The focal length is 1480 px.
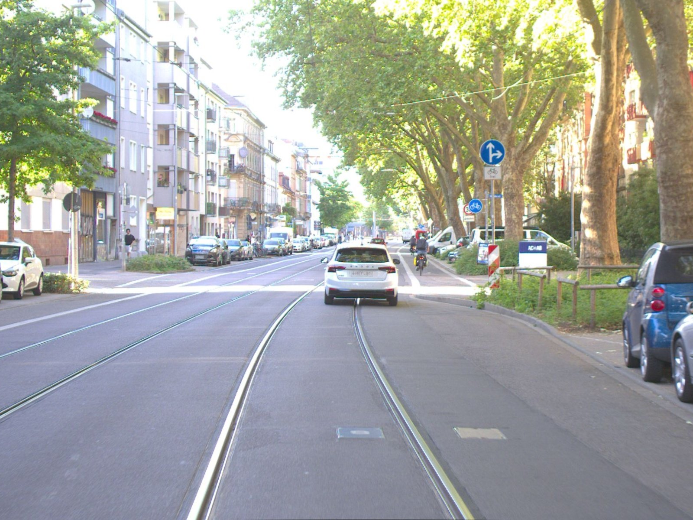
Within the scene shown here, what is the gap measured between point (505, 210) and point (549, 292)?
45576 millimetres

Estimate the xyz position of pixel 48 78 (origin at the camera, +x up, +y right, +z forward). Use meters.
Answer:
(5.24, -8.68, 43.24)

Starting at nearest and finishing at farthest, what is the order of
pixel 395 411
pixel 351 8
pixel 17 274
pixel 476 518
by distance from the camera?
1. pixel 476 518
2. pixel 395 411
3. pixel 17 274
4. pixel 351 8

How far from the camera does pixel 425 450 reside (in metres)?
11.0

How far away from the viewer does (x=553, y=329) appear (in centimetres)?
2637

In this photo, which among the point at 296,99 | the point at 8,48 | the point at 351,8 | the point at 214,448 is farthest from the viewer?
the point at 296,99

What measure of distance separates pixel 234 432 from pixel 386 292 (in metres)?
21.6

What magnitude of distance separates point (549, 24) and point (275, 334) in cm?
2910

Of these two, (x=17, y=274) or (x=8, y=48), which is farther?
(x=8, y=48)

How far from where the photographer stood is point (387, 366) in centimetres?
1789

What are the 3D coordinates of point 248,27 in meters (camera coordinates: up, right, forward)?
(10.22, -4.34, 65.90)

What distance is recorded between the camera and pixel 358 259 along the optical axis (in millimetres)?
33594

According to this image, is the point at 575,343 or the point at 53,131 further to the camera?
the point at 53,131

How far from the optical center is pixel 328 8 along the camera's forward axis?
66.1 meters

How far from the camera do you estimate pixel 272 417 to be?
12.7 meters

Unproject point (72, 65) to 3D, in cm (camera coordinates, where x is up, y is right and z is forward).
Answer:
(574, -813, 4412)

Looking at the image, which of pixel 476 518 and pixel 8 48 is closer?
pixel 476 518

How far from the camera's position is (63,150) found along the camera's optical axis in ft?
140

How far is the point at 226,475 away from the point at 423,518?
79.2 inches

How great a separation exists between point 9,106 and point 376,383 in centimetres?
2941

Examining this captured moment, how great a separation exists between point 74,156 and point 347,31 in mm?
23377

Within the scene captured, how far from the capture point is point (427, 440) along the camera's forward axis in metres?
11.1

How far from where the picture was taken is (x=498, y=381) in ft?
53.6
